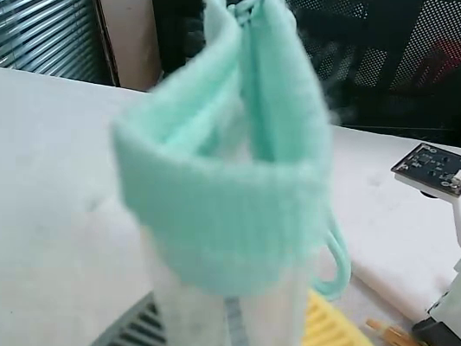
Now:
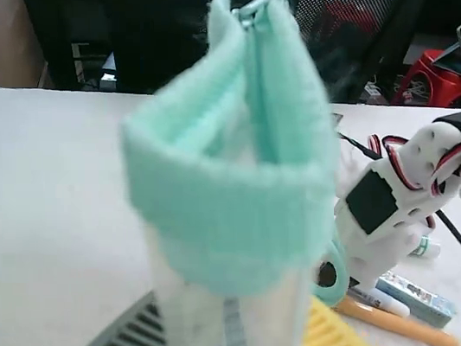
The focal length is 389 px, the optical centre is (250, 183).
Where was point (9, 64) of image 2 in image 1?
[132, 67]
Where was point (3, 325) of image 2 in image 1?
[103, 306]
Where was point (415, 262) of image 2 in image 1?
out of view
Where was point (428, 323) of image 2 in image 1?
out of view
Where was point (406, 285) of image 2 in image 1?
out of view
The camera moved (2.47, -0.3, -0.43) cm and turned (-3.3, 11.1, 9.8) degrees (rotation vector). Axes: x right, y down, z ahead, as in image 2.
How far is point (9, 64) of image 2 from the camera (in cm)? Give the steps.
Match in image 1: (132, 67)
Lens distortion: small
With the camera's turn undone = (132, 67) rotated by (3.3, -11.1, -9.8) degrees = (18, 62)
Shift in x = 18 − 9 = 9 px, too small to triangulate
Depth ≈ 99.8 cm
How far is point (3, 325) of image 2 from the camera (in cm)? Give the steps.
Match in image 1: (103, 306)
Lens distortion: small
With the camera's turn undone = (103, 306) rotated by (3.3, -11.1, -9.8) degrees = (37, 323)
Shift in x = 37 − 3 = 34 px
Pixels from centre = 37 − 250 = -213 px
Depth = (focal length × move right − pixels from centre × move ahead) / shift = (389 × 2.47 − (-213) × (-0.43)) / 34 = (960.83 − 91.59) / 34 = 869.24 / 34 = 25.6 cm
